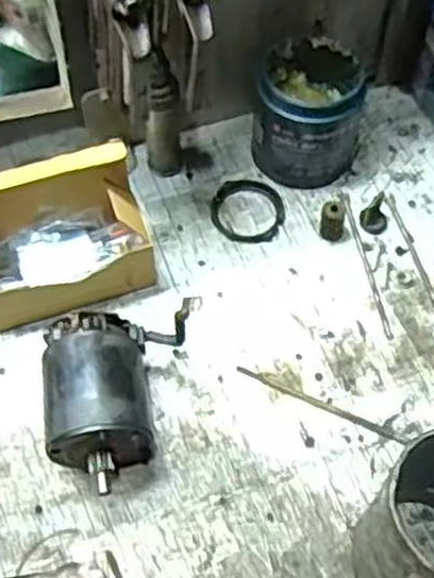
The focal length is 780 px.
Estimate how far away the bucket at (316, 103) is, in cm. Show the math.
Edges: (310, 36), (310, 189)
True size ≈ 13.6 cm
Size in pixels = 189 - 36 = 153 px
Distance = focal length × true size / size in pixels = 780 × 13.6 / 153 = 69.3 cm
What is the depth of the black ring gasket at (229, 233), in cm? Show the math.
Edges: (209, 209), (284, 209)
True size ≈ 6.5 cm
Size in pixels = 284 - 209 = 75 px
Distance = focal length × true size / size in pixels = 780 × 6.5 / 75 = 67.6 cm
